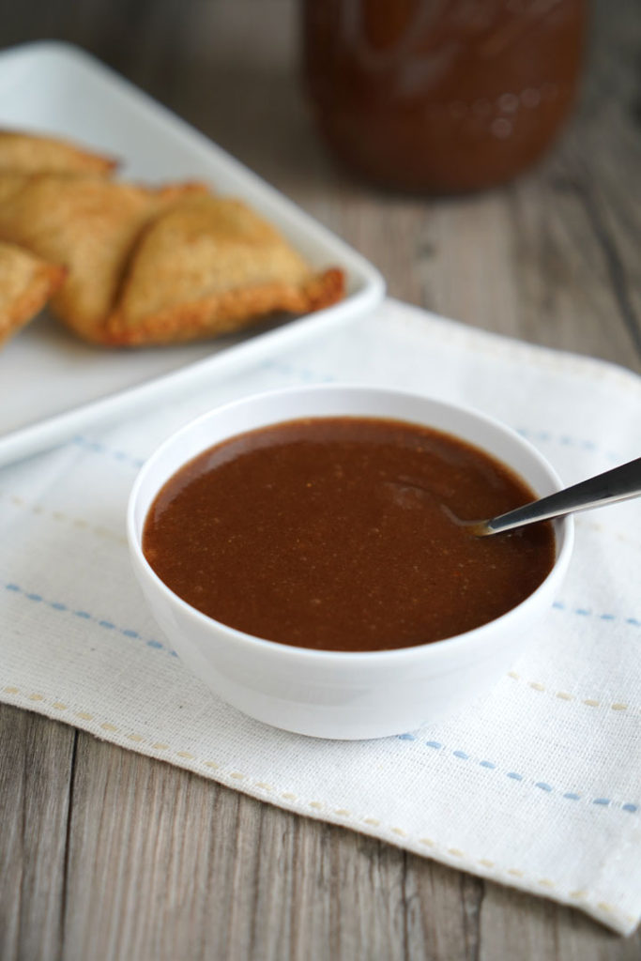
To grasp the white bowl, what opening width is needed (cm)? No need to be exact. approx. 11cm
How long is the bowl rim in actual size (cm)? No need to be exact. approx. 11cm
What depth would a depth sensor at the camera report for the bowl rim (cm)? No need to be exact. approx. 37cm
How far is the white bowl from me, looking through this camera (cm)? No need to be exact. approx. 38cm
